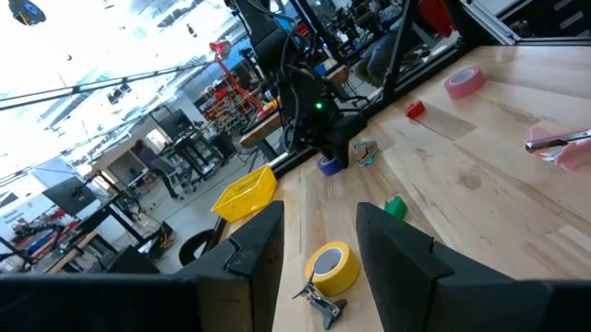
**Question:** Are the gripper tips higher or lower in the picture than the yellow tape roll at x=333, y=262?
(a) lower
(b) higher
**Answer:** (b) higher

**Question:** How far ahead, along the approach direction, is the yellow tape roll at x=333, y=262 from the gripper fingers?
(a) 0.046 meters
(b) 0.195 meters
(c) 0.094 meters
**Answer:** (b) 0.195 meters

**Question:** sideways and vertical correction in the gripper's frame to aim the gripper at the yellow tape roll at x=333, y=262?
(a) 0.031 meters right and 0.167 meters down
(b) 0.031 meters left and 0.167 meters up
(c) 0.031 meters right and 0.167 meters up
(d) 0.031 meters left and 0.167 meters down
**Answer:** (a) 0.031 meters right and 0.167 meters down

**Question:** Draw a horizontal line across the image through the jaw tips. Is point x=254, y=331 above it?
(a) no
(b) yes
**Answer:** (a) no

